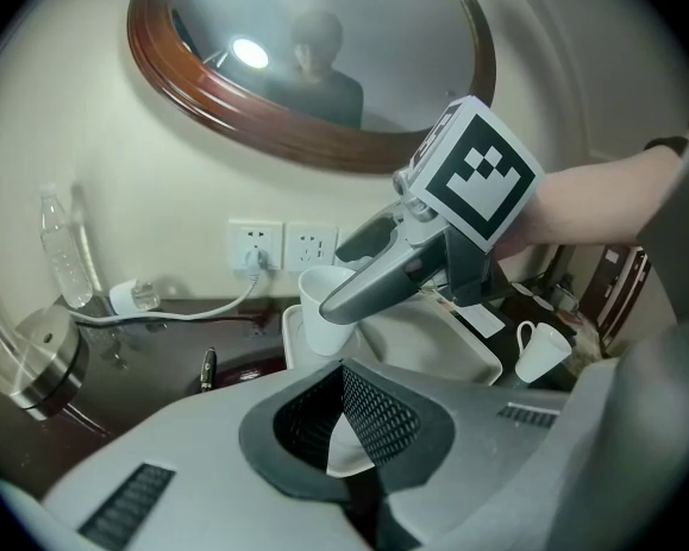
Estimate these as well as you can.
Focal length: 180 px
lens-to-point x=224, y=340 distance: 8.7 inches
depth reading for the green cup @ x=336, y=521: no green cup in view
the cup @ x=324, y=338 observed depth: 7.8 inches
